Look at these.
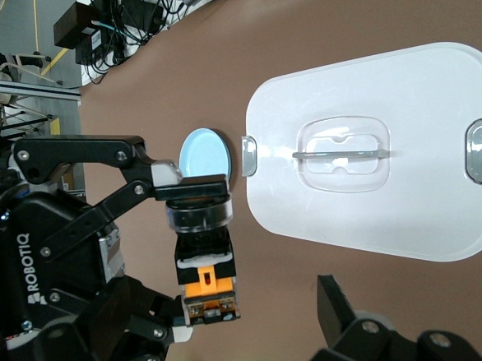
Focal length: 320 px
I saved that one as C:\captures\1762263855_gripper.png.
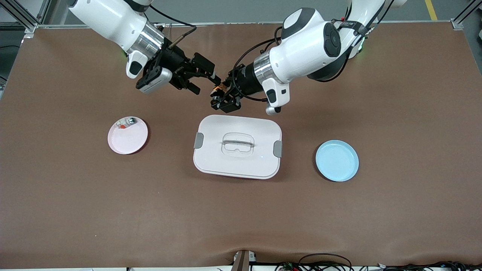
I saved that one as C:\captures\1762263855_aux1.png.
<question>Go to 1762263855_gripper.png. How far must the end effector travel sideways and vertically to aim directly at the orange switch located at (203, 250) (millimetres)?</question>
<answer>left by 10, up by 16</answer>
